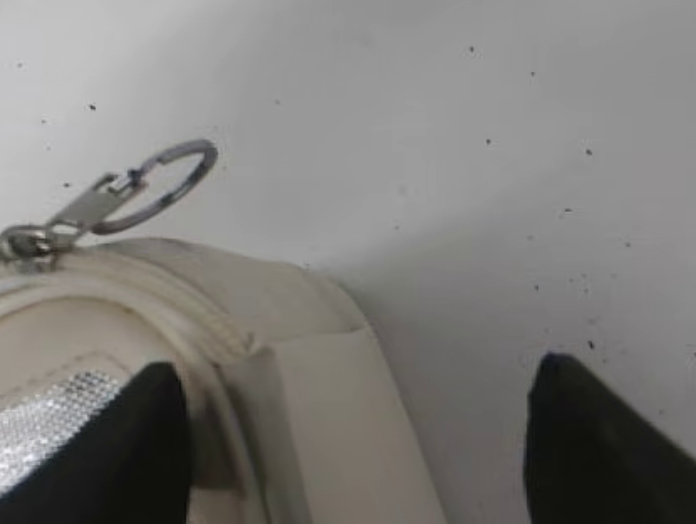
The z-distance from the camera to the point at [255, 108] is 26.5 cm.
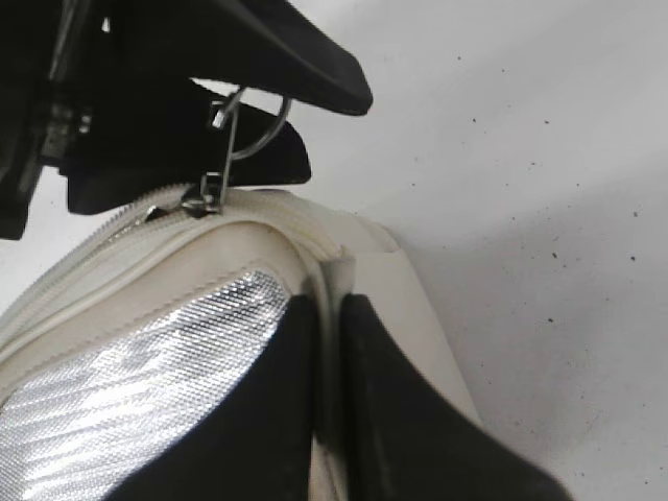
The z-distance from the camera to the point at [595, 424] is 21.4 cm.
